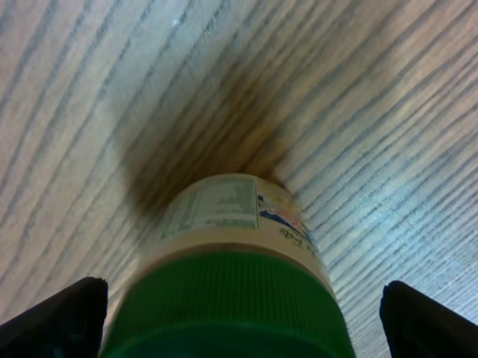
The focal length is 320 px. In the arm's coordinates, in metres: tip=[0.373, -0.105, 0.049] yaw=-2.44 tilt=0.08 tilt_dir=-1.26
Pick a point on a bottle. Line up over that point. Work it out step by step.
Bottle: at (228, 215)
Where the gripper would land: (243, 212)
Offset right in the picture: about -0.005 m
Offset up in the picture: about 0.020 m
Picture right, in the arm's axes = (cos(yaw), sin(yaw)) = (cos(-2.44), sin(-2.44)) = (-0.764, -0.645)
Picture up, in the arm's axes = (-sin(yaw), cos(yaw)) = (0.645, -0.764)
Move = offset right * picture right + offset up * picture up = -0.005 * (-0.764, -0.645) + 0.020 * (0.645, -0.764) = (0.017, -0.012) m
New position = tip + move = (0.373, -0.105) + (0.017, -0.012) = (0.390, -0.117) m
Distance to move = sqrt(0.017^2 + (-0.012)^2) = 0.021 m
Lined up before moving (within 0.02 m)? 0.021 >= 0.02, so no
